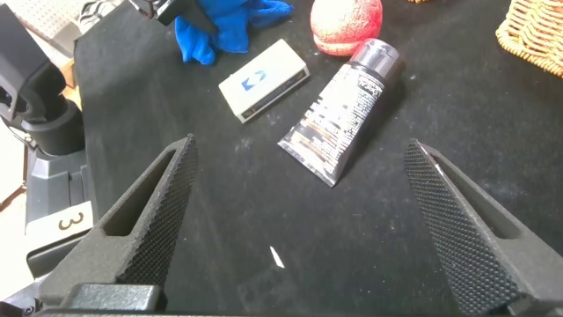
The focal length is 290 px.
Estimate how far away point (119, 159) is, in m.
0.40
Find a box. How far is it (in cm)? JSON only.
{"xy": [264, 80], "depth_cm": 32.8}
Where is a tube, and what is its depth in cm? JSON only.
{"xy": [344, 114], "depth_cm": 25.3}
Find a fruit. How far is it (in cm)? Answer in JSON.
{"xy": [345, 22], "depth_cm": 27.1}
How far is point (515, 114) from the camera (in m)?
0.22
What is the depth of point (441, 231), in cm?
9.3
